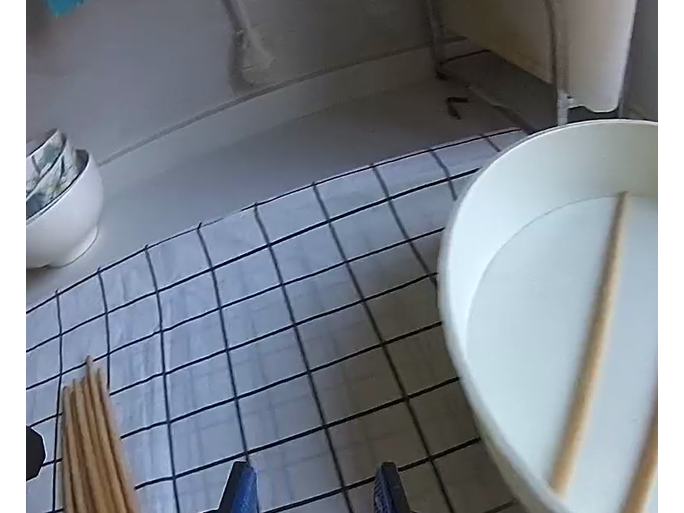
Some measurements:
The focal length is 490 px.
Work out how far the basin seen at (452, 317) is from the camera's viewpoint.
Roughly 197 mm
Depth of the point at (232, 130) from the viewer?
Roughly 526 mm
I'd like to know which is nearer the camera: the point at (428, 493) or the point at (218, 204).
The point at (428, 493)
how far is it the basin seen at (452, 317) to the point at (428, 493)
Roughly 95 mm
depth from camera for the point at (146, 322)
Roughly 351 mm
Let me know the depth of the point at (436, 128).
Roughly 467 mm
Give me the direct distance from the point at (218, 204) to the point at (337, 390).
Roughly 242 mm
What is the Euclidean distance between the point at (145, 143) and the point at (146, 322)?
Roughly 245 mm
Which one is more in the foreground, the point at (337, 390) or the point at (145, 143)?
The point at (337, 390)
